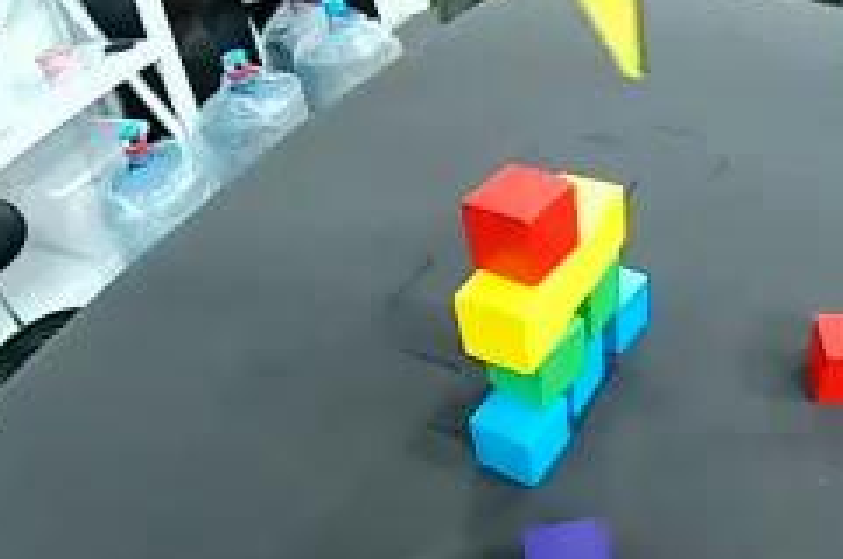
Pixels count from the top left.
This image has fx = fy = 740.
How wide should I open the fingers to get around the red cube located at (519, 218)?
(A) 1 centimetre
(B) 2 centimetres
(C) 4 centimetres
(C) 4 centimetres
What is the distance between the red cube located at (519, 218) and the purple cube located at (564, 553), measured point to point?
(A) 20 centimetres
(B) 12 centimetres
(B) 12 centimetres
